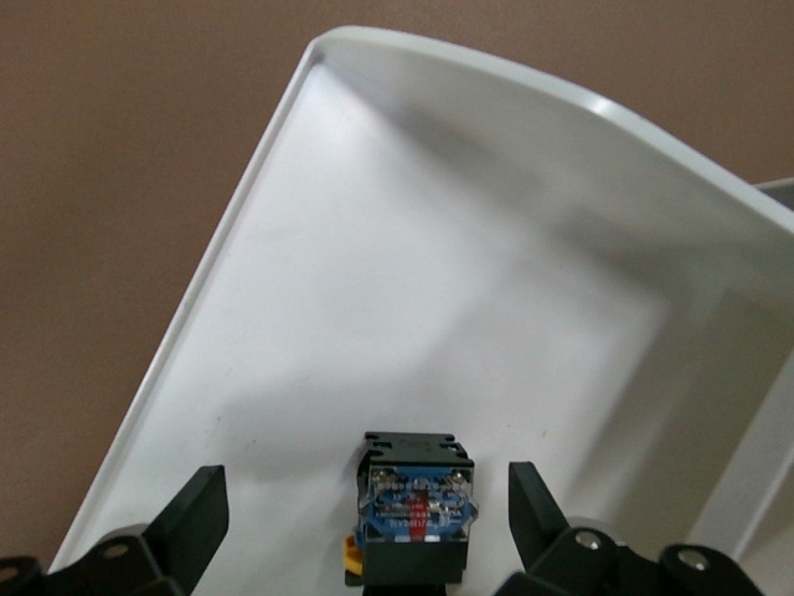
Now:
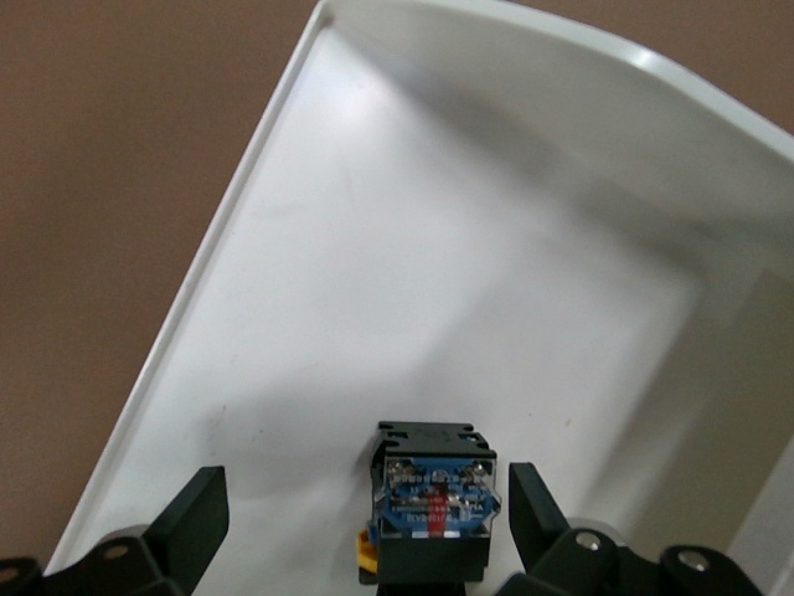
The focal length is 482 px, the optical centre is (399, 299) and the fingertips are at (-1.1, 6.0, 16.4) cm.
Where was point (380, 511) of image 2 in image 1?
[365, 517]
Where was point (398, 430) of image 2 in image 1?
[383, 440]
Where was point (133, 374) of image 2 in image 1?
[132, 385]
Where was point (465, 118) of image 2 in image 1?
[449, 149]
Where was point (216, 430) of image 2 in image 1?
[213, 438]
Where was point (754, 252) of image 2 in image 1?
[717, 275]
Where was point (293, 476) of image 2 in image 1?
[285, 481]
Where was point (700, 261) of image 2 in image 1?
[668, 282]
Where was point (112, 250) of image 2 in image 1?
[111, 266]
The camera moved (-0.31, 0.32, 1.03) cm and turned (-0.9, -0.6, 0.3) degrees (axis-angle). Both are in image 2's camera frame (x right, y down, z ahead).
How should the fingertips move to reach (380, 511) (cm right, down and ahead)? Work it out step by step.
In image 1: (365, 517)
Lens distortion: small
Corrected for the turn = (365, 517) rotated by (0.9, 0.6, -0.3) degrees = (371, 508)
Disparity in x = 371 − 380 = -9 px, too small to triangulate
Depth ≈ 13.7 cm
Right of the camera = (x − centre x) × depth ÷ focal length = (380 − 399) × 13.7 ÷ 482 = -0.5 cm
Down from the camera = (y − centre y) × depth ÷ focal length = (511 − 299) × 13.7 ÷ 482 = 6.0 cm
From the fingertips = (right, down, depth) − fingertips = (-0.5, 6.0, 13.7) − (-1.1, 6.0, 16.4) = (0.6, 0.0, -2.7) cm
Would closing now pinch that exact spot? maybe
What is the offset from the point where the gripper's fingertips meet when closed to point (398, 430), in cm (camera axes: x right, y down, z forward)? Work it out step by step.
In image 1: (383, 440)
Lens distortion: small
Corrected for the turn = (383, 440) rotated by (0.9, 0.6, -0.3) degrees = (389, 432)
Disparity in x = 389 − 398 = -9 px, too small to triangulate
Depth ≈ 15.3 cm
Right of the camera = (x − centre x) × depth ÷ focal length = (398 − 399) × 15.3 ÷ 482 = 0.0 cm
Down from the camera = (y − centre y) × depth ÷ focal length = (430 − 299) × 15.3 ÷ 482 = 4.2 cm
From the fingertips = (right, down, depth) − fingertips = (0.0, 4.2, 15.3) − (-1.1, 6.0, 16.4) = (1.1, -1.8, -1.1) cm
Would closing now pinch that exact spot? no
